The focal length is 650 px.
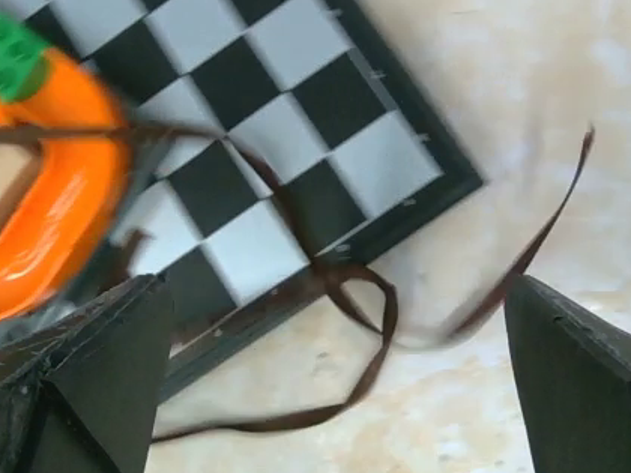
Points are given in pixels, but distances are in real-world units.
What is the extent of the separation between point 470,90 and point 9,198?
0.213m

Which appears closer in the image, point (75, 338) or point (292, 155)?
point (75, 338)

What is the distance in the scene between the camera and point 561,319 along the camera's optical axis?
11.0 cm

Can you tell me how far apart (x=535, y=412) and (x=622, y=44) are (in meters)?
0.228

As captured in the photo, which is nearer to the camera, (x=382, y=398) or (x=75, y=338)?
(x=75, y=338)

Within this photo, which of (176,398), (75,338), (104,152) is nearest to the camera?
(75,338)

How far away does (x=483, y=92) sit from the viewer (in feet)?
0.987

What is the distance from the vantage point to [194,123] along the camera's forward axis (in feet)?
1.002

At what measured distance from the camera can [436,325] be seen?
0.304 m

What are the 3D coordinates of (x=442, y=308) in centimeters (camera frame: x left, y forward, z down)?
(-6.0, 30.4, 3.4)

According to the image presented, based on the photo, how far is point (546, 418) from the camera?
0.386 feet

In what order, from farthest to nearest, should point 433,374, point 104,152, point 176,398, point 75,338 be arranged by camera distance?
1. point 176,398
2. point 433,374
3. point 104,152
4. point 75,338

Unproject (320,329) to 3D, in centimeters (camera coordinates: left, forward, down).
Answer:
(-0.3, 31.5, 4.4)

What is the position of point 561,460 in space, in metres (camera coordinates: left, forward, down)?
(-0.042, 0.111, 0.038)

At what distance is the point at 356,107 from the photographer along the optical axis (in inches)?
11.47

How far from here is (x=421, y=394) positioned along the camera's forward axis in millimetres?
306

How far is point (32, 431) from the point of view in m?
0.086

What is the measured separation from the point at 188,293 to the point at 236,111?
0.087 metres

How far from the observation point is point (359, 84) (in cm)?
29.1

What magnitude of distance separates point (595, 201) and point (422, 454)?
14.1cm

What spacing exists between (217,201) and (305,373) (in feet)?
0.301

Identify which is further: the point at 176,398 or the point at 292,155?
the point at 176,398

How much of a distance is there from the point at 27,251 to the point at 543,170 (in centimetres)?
23.4
